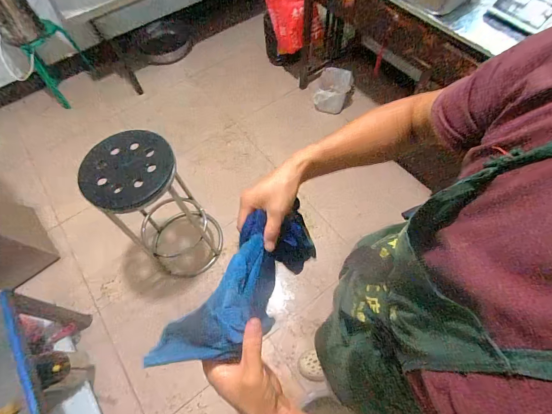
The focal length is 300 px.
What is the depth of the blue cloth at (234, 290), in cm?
43.1
